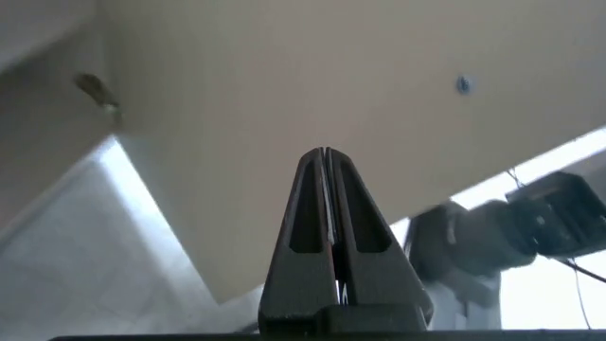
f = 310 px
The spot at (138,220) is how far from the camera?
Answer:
66.6 centimeters
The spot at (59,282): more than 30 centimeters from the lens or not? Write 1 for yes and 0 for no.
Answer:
1
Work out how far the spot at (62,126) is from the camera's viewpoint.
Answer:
56.4 centimeters
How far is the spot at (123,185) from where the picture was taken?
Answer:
68.1 centimeters
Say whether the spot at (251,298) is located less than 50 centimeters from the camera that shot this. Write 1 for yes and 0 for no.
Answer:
0
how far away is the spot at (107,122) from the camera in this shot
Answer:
56.6 centimeters
